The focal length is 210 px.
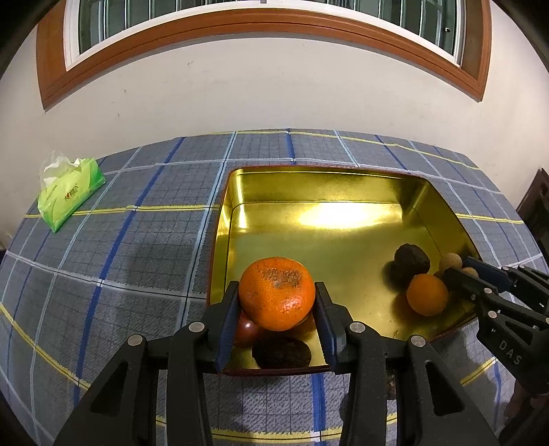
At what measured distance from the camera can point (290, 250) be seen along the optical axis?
0.194 metres

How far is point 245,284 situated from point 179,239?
13.0 centimetres

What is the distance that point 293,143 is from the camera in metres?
0.347

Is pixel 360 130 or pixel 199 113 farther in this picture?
pixel 360 130

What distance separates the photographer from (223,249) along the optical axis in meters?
0.164

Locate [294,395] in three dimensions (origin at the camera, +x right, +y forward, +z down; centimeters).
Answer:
(1.3, 11.2, 11.2)

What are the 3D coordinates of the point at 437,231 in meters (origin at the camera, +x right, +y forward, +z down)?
(0.193, 0.197, -0.001)

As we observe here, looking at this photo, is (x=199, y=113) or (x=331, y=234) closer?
(x=331, y=234)

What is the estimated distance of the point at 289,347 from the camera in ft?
0.364

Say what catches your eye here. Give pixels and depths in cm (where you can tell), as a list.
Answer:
- dark brown fruit [281,352]: 10.7 cm
- dark red fruit [246,330]: 12.3 cm
- large orange mandarin [276,293]: 9.6 cm
- gold tin tray [326,219]: 22.1 cm
- green tissue pack [70,193]
- tablecloth [137,260]: 18.1 cm

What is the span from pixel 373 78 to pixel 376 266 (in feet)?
1.714

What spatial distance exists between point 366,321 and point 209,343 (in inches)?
5.09

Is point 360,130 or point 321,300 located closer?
point 321,300

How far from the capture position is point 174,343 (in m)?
0.064

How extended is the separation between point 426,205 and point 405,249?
0.098 meters

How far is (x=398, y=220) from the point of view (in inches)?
8.93

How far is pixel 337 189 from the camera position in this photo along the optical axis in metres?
0.225

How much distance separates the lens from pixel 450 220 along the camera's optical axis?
172mm
